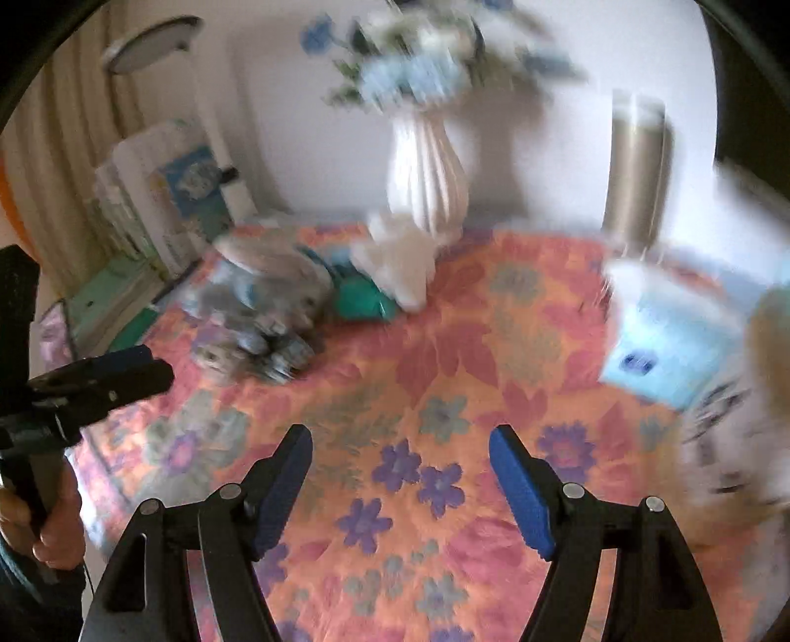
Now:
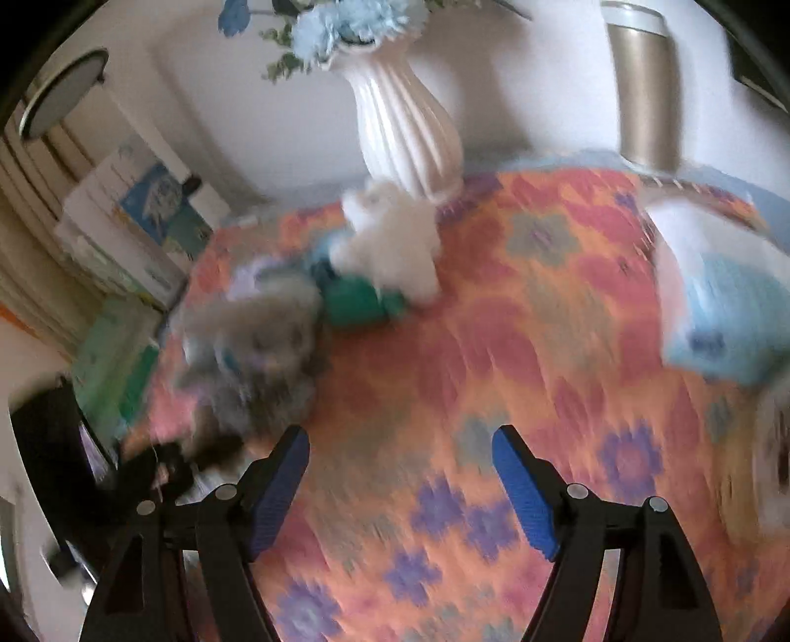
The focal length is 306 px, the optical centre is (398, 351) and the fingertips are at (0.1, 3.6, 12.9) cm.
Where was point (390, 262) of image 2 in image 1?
[395, 274]
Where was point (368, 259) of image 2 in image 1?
[379, 266]
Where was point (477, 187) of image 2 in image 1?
[473, 236]
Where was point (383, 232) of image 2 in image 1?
[396, 248]
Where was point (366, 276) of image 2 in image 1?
[374, 280]
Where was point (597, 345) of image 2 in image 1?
[547, 363]
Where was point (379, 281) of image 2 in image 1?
[383, 287]
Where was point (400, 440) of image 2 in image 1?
[374, 410]
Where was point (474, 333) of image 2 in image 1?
[448, 341]
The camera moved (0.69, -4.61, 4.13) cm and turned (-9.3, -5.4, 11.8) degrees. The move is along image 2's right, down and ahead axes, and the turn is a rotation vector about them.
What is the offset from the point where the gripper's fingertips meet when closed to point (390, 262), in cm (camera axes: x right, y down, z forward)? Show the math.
Match in image 1: (395, 274)
Lens distortion: small
Corrected for the turn = (395, 274) rotated by (9.3, 5.4, -11.8) degrees = (402, 218)
Parallax in y = 218 - 262 = -44 px
Pixels from centre = 218 - 351 = -133 px
Depth = (focal length × move down - pixels from centre × move ahead) / parallax = (306 × (-4.61) - (-133) × 4.13) / (-44) = (-1410.66 - (-549.29)) / (-44) = -861.37 / (-44) = 19.6 cm
Right of the camera ≈ -0.6 cm
Down from the camera ≈ -5.9 cm
Offset = (right, down, depth) - fingertips = (-0.6, -5.9, 19.6) - (0.1, 3.6, 12.9) = (-0.7, -9.5, 6.7) cm
Would closing now pinch that exact spot? no
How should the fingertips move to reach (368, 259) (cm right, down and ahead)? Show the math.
Match in image 1: (379, 266)
Lens distortion: small
Corrected for the turn = (379, 266) rotated by (9.3, 5.4, -11.8) degrees = (384, 213)
Parallax in y = 213 - 259 = -46 px
Pixels from centre = 213 - 351 = -138 px
Depth = (focal length × move down - pixels from centre × move ahead) / parallax = (306 × (-4.61) - (-138) × 4.13) / (-46) = (-1410.66 - (-569.94)) / (-46) = -840.72 / (-46) = 18.3 cm
Right of the camera ≈ -1.9 cm
Down from the camera ≈ -5.7 cm
Offset = (right, down, depth) - fingertips = (-1.9, -5.7, 18.3) - (0.1, 3.6, 12.9) = (-2.0, -9.3, 5.4) cm
Would closing now pinch that exact spot? no
